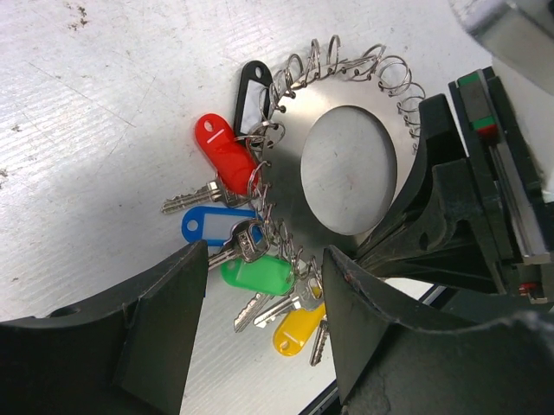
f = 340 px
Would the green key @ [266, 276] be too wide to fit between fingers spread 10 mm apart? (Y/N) Y.
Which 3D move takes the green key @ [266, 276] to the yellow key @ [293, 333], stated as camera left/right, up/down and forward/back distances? Right by 17 mm / down by 40 mm / forward by 15 mm.
